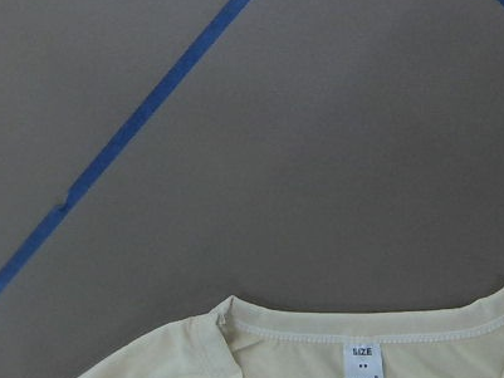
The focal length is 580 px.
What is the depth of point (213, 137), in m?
0.34
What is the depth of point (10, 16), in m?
0.38
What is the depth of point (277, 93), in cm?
33.4
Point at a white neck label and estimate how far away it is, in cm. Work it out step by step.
Pixel: (361, 357)
Edge pixels: (345, 370), (383, 368)
Apparent span = sqrt((383 - 345)^2 + (370 - 368)^2) = 38 px
True span ≈ 2.0 cm
Distance from the camera = focal length * true span / apparent span = 580 * 2.0 / 38 = 30.5 cm
